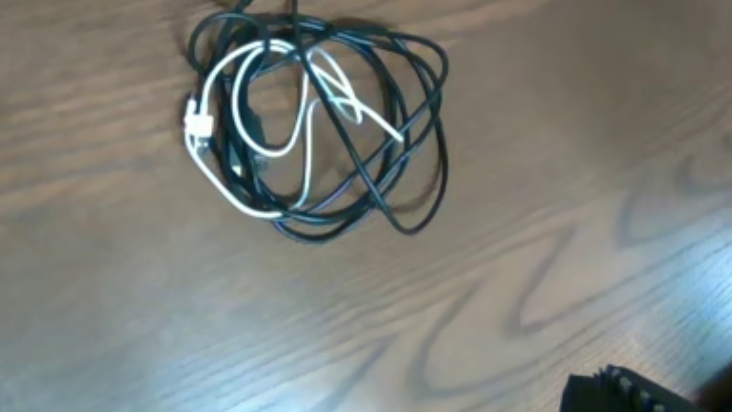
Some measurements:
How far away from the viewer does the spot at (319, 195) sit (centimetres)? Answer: 45.1 cm
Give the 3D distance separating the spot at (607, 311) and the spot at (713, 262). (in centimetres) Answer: 13.9 cm
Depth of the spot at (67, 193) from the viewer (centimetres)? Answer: 37.2 cm
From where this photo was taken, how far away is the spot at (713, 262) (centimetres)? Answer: 62.4 cm
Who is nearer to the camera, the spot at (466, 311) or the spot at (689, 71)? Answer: the spot at (466, 311)
